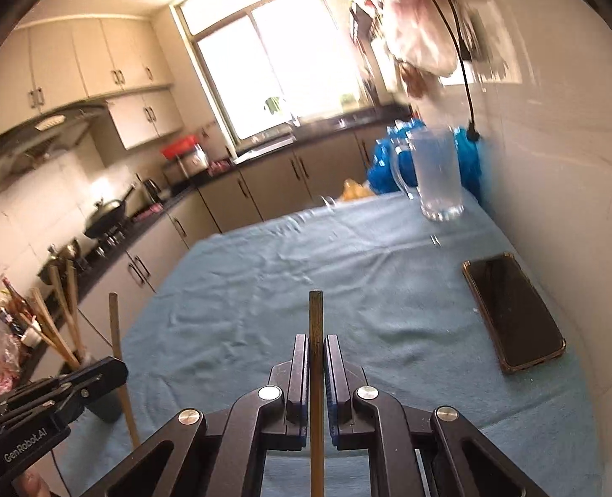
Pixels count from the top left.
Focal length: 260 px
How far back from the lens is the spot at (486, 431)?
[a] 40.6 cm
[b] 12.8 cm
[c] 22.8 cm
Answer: b
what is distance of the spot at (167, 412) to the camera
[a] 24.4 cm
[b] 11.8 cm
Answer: a
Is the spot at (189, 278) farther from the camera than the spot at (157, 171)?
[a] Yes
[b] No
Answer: b
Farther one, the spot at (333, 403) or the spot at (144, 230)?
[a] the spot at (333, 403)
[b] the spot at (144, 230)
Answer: b
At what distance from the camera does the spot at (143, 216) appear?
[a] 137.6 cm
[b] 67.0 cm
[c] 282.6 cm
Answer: a
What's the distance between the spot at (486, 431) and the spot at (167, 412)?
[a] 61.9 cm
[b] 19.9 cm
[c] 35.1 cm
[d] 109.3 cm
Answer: c
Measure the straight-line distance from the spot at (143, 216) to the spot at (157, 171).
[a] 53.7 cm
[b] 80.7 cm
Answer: b
